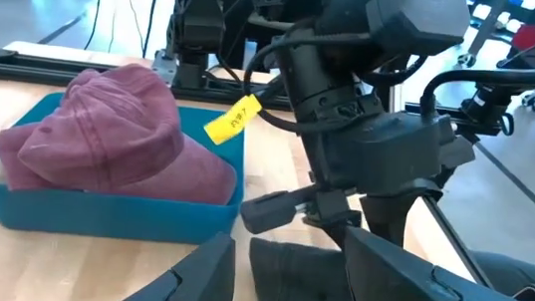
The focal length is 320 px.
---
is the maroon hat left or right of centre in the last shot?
left
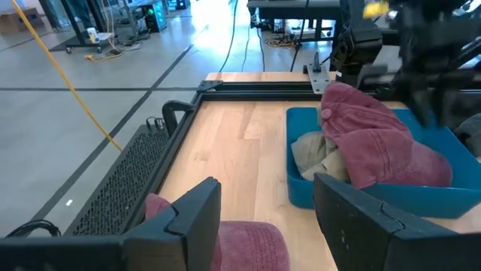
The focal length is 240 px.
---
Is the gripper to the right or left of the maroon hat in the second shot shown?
left
